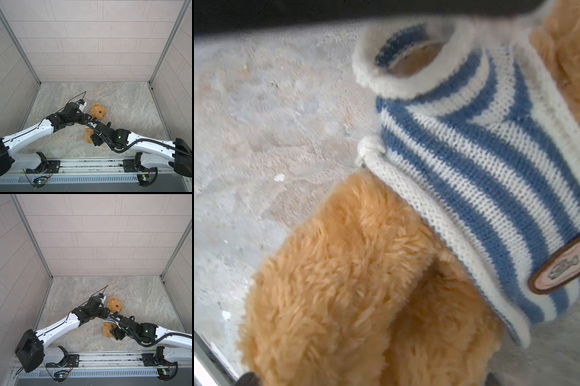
The distance from the camera to the blue-and-white striped shirt at 492,182 comes out to 12.6 centimetres.
In this image, the depth of the small oval badge at 564,267 is roughly 14.4 centimetres.
The camera is separated from pixel 462,131 by 12.4 centimetres.
A straight line from the small oval badge at 564,267 to the blue-and-white striped shirt at 492,182 would be 5.4 centimetres long.
